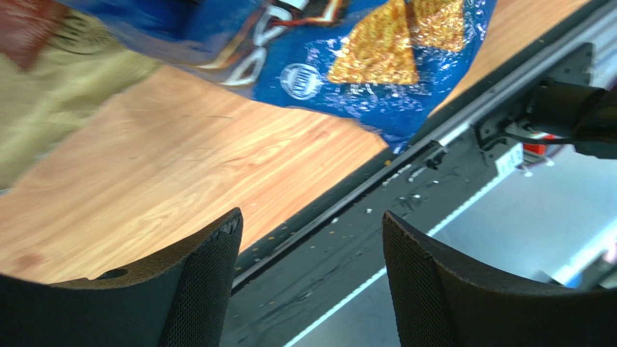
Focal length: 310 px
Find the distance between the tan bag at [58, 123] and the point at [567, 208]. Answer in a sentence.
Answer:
It comes to 730 mm.
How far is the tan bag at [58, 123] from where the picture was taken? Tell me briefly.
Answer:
Close to 185 mm.
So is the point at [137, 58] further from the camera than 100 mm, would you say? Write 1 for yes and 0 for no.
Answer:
1
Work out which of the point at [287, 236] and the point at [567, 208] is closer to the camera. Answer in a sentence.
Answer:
I'd say the point at [287, 236].
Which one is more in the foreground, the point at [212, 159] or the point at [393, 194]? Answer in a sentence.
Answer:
The closer one is the point at [212, 159].
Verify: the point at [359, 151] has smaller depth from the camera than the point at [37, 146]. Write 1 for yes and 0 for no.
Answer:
0
